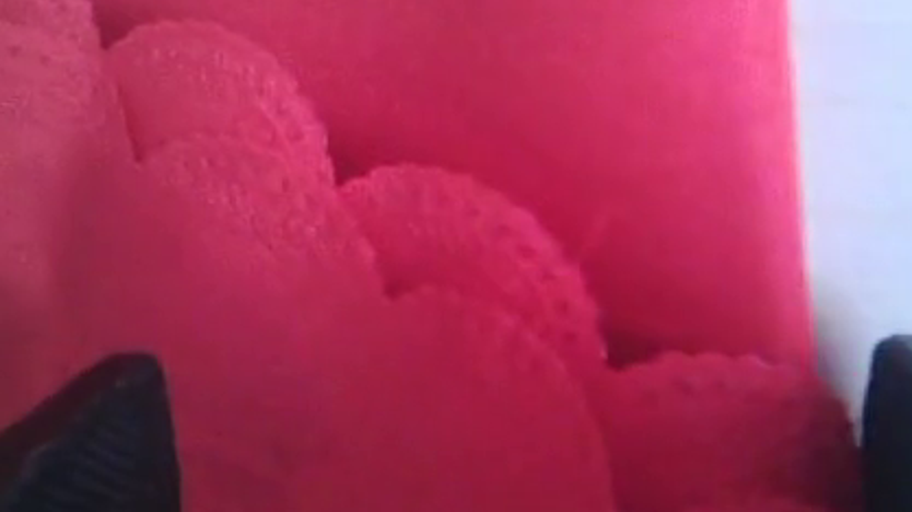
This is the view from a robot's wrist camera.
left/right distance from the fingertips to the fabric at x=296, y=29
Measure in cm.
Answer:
Approximately 2.5 centimetres to the left.
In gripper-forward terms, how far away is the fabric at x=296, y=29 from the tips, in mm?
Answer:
About 19 millimetres.
